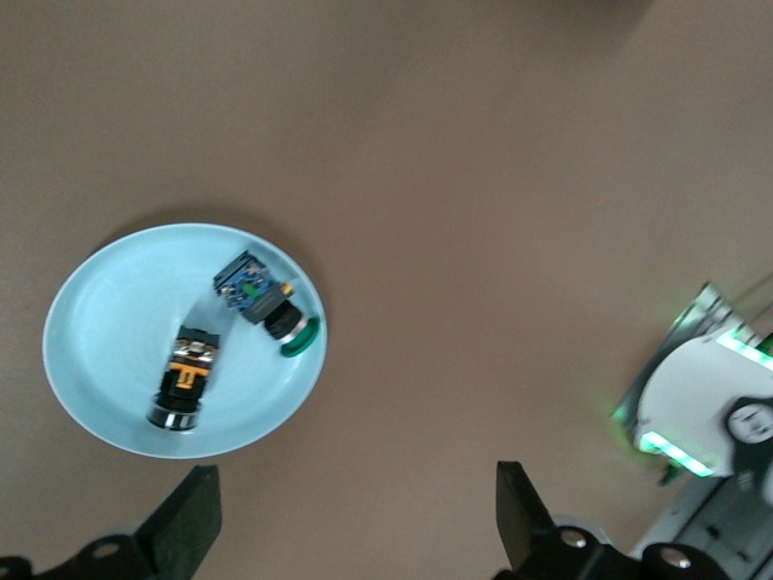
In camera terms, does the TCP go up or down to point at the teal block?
Up

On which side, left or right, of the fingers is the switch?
Left

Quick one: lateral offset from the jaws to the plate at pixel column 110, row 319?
Left 18.3 cm

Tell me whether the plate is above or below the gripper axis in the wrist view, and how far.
Up 3.2 cm

